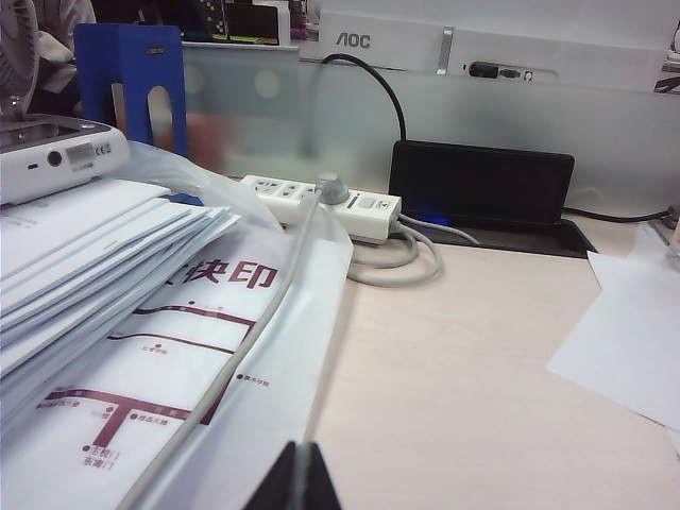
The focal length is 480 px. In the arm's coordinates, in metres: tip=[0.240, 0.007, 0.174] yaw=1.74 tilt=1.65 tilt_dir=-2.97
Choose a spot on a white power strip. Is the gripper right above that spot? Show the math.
White power strip: at (369, 218)
Where the gripper would land: below the picture
Gap right in the picture ≈ 0.029 m
Gap up in the picture ≈ 0.414 m
Picture right, in the arm's axes = (cos(yaw), sin(yaw)) = (cos(1.74), sin(1.74)) = (-0.168, 0.986)
Picture up, in the arm's axes = (-sin(yaw), cos(yaw)) = (-0.986, -0.168)
Move = gap right · picture right + gap up · picture up = 0.029 · (-0.168, 0.986) + 0.414 · (-0.986, -0.168) = (-0.413, -0.041) m
New position = tip + move = (0.240, 0.007) + (-0.413, -0.041) = (-0.173, -0.034) m
Distance to move = √((-0.413)² + (-0.041)²) = 0.415 m
Lined up (within 0.02 m)? 0.415 ≥ 0.02, so no
